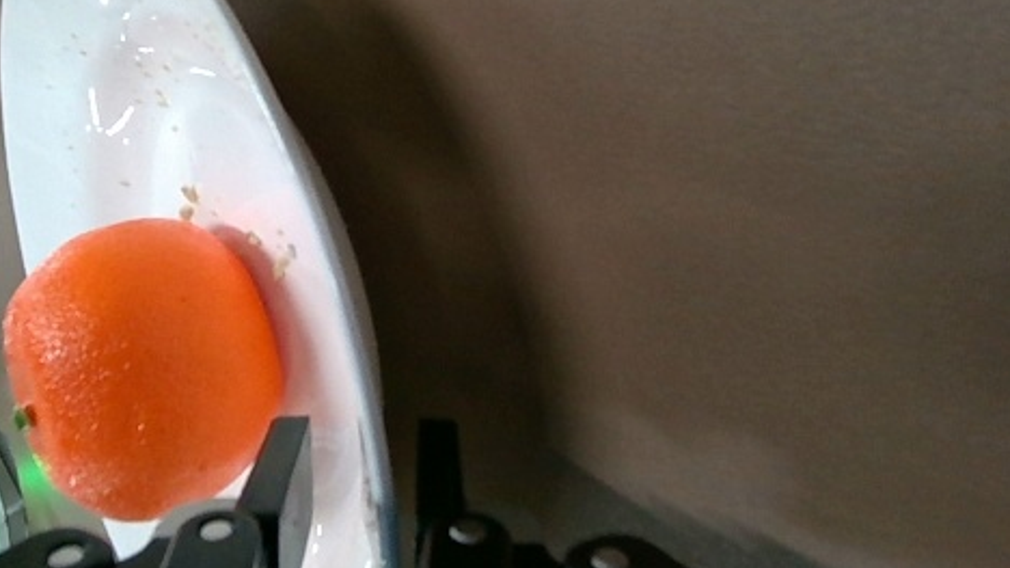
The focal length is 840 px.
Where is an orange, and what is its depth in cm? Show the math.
Pixel: (139, 337)
Opposite edges: (19, 411), (268, 321)
Size in the image = √((268 − 19)² + (411 − 321)²) = 265 px
Real size ≈ 6.2 cm
Depth = focal length × real size ÷ size in the image = 840 × 6.2 ÷ 265 = 19.7 cm
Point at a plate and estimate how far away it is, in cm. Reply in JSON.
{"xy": [143, 111], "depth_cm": 25.0}
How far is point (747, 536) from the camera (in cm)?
12.1
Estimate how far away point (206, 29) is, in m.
0.198
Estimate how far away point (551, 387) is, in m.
0.148
